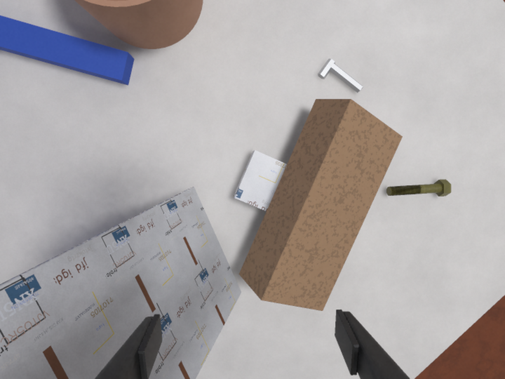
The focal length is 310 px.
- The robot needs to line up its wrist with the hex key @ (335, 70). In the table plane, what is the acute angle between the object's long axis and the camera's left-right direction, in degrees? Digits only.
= 36
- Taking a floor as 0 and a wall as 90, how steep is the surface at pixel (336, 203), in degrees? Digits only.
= 24
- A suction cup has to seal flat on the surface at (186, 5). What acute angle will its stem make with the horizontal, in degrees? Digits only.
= 4
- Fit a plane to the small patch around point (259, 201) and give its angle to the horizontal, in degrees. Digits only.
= 0
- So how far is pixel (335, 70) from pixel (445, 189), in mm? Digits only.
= 165
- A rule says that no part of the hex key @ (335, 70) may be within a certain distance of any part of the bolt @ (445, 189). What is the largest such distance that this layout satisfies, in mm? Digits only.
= 101
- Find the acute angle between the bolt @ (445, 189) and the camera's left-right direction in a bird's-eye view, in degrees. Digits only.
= 3
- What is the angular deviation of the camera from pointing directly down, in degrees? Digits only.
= 7
